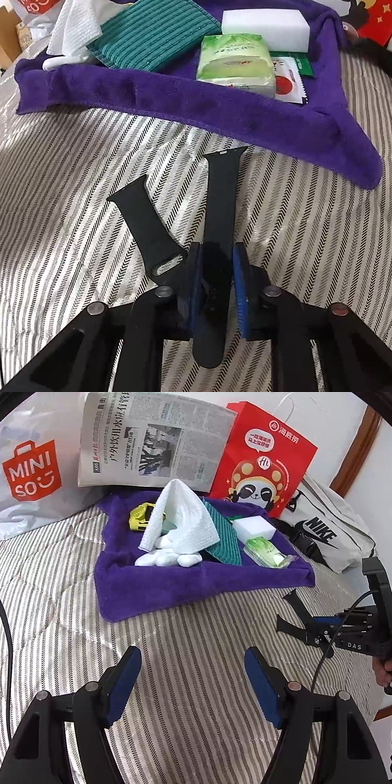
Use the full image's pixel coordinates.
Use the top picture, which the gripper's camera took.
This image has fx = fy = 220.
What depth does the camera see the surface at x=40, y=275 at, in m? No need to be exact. 0.13 meters.
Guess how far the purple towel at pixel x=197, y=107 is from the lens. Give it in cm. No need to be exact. 14 centimeters.
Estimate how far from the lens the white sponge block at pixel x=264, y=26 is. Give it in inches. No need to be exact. 6 inches.
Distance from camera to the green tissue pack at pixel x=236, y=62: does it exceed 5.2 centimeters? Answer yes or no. Yes.
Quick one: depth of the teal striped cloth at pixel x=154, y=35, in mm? 162 millimeters.
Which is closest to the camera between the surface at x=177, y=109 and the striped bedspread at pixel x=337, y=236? The striped bedspread at pixel x=337, y=236.
